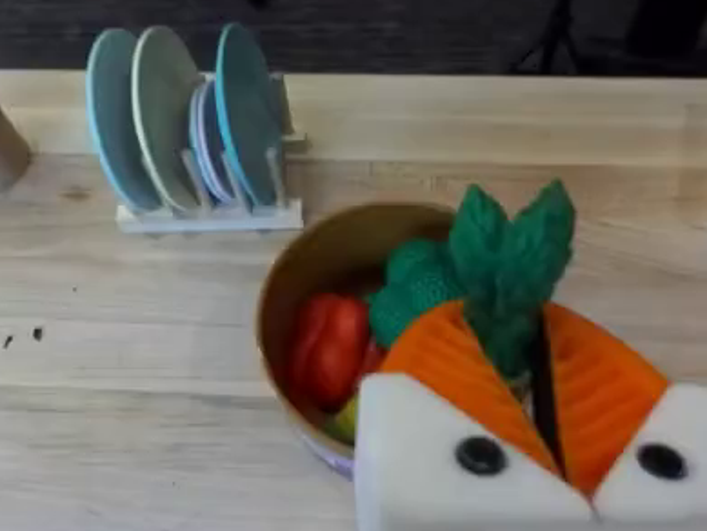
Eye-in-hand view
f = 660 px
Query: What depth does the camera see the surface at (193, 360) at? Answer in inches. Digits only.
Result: 16.3
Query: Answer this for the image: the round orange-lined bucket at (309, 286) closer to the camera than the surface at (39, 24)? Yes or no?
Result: Yes.
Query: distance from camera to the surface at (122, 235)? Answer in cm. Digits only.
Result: 46.6
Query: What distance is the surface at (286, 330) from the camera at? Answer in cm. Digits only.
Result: 35.9
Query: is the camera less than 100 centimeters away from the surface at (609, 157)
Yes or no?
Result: Yes.
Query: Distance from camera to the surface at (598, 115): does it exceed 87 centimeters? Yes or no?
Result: No.
